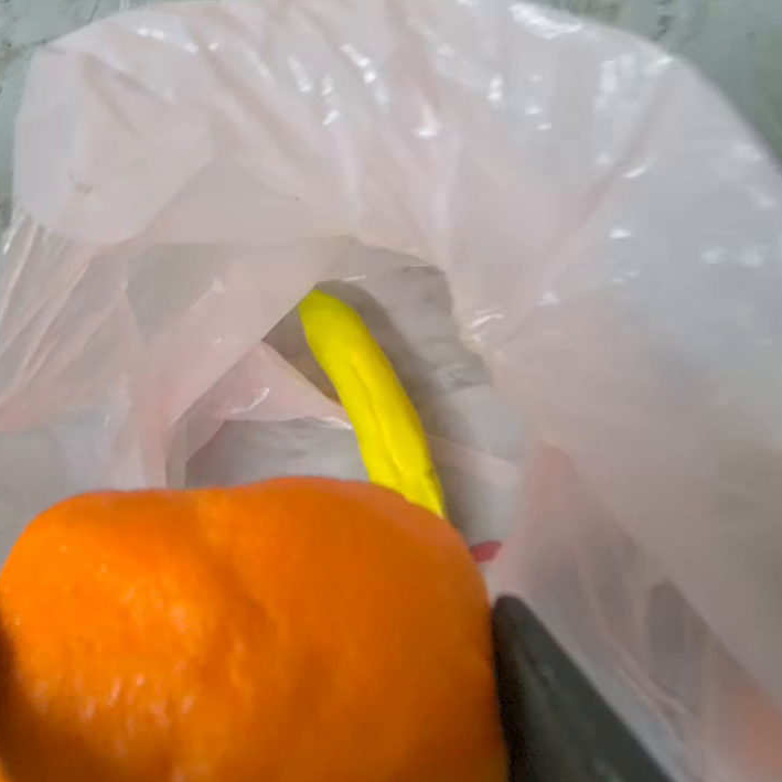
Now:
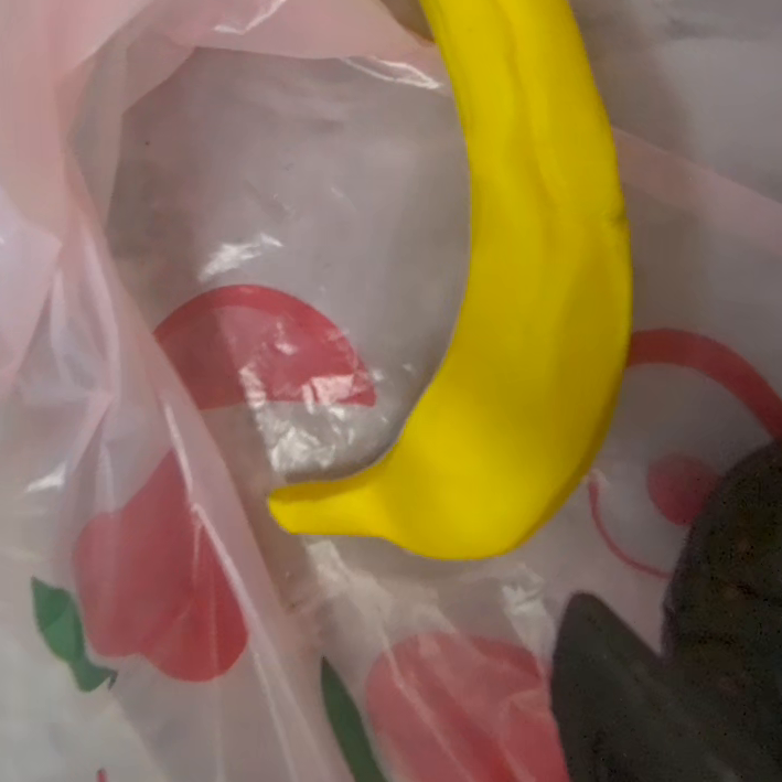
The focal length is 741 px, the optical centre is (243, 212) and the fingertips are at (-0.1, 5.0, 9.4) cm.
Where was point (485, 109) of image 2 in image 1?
[366, 432]
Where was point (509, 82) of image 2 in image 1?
[372, 419]
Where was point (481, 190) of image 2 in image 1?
[369, 470]
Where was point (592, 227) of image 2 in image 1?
[417, 478]
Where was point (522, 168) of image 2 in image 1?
[385, 459]
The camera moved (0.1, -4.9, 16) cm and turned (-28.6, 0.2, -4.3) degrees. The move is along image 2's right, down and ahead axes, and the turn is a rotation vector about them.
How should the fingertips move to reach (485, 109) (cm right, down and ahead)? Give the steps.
Same point in image 1: (366, 432)
Lens distortion: small
Corrected for the turn = (366, 432) rotated by (28.6, -0.2, 4.3) degrees = (358, 62)
Disparity in x = 358 - 485 = -127 px
Pixels from centre = 358 - 243 = 115 px
Depth = (focal length × move right - pixels from centre × move ahead) / disparity = (741 × 0.1 - 115 × 16) / (-127) = (74.1 - 1840) / (-127) = -1765.9 / (-127) = 13.9 cm
Right of the camera = (x - centre x) × depth / focal length = (485 - 243) × 13.9 / 741 = 4.5 cm
Down from the camera = (y - centre y) × depth / focal length = (109 - 212) × 13.9 / 741 = -1.9 cm
Offset = (right, down, depth) - fingertips = (4.5, -1.9, 13.9) - (-0.1, 5.0, 9.4) = (4.6, -6.9, 4.5) cm
Would closing now pinch that exact spot? no
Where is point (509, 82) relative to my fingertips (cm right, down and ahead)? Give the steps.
Same point in image 1: (372, 419)
Lens distortion: small
Corrected for the turn = (372, 419) rotated by (28.6, -0.2, 4.3) degrees = (366, 50)
Disparity in x = 366 - 509 = -143 px
Pixels from centre = 366 - 243 = 123 px
Depth = (focal length × move right - pixels from centre × move ahead) / disparity = (741 × 0.1 - 123 × 16) / (-143) = (74.1 - 1968) / (-143) = -1893.9 / (-143) = 13.2 cm
Right of the camera = (x - centre x) × depth / focal length = (509 - 243) × 13.2 / 741 = 4.7 cm
Down from the camera = (y - centre y) × depth / focal length = (82 - 212) × 13.2 / 741 = -2.3 cm
Offset = (right, down, depth) - fingertips = (4.7, -2.3, 13.2) - (-0.1, 5.0, 9.4) = (4.8, -7.3, 3.8) cm
Would closing now pinch that exact spot? no
